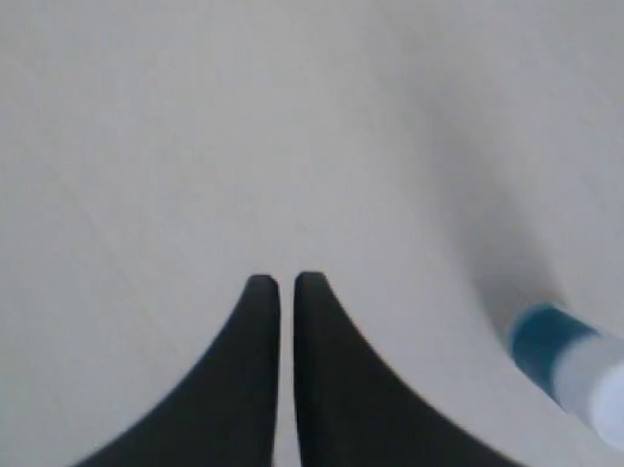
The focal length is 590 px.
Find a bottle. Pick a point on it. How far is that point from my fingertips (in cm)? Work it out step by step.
Where the fingertips would meet: pixel (286, 315), depth ≈ 12.0 cm
Bottle: pixel (584, 368), depth ≈ 22.7 cm
Forward = object depth − fingertip depth = 22.7 − 12.0 = 10.7 cm
Right of the fingertips ≈ 11.3 cm
Down from the fingertips ≈ 4.8 cm
Straight-line distance = √(forward² + right² + down²) = √(10.7² + 11.3² + 4.8²) = 16.3 cm
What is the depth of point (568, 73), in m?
0.277
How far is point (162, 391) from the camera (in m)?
0.273
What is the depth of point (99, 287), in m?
0.268
